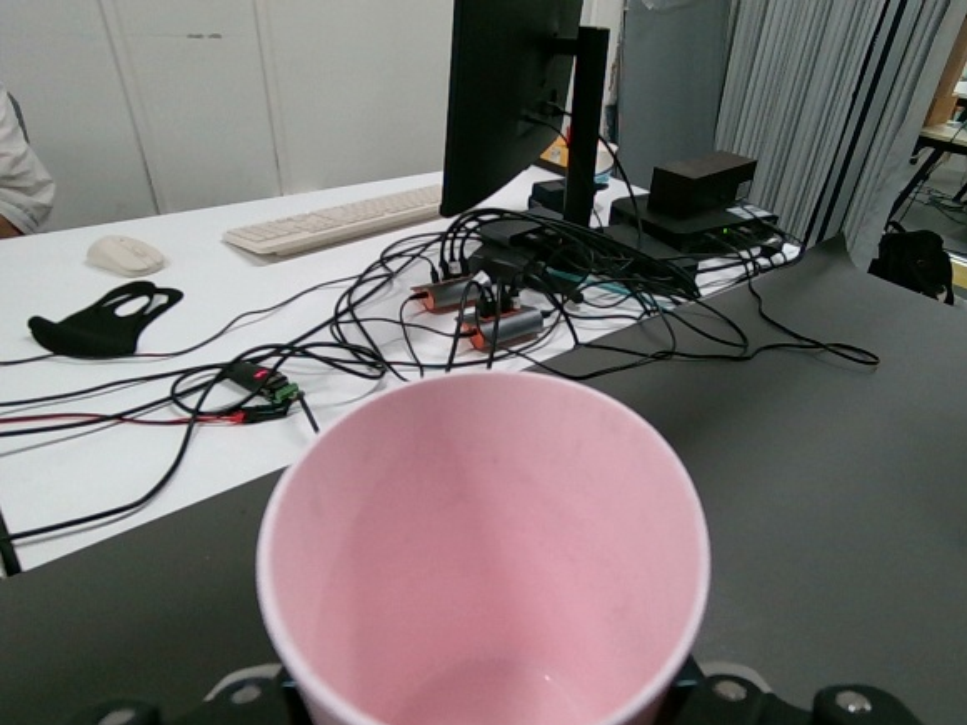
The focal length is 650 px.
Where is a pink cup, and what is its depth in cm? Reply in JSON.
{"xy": [484, 559], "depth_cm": 15.6}
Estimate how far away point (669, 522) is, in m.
0.11
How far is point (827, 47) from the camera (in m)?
2.00
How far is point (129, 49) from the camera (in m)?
1.71
